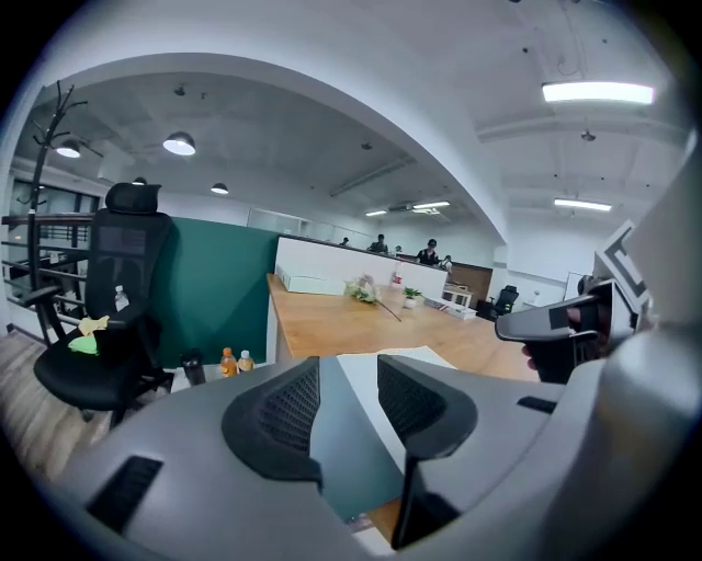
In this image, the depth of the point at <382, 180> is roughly 432 centimeters.
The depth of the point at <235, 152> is 331 centimeters.
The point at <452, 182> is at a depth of 178 centimeters.
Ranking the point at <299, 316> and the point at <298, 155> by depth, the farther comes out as the point at <298, 155>.
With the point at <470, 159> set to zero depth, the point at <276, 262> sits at -100 centimeters.
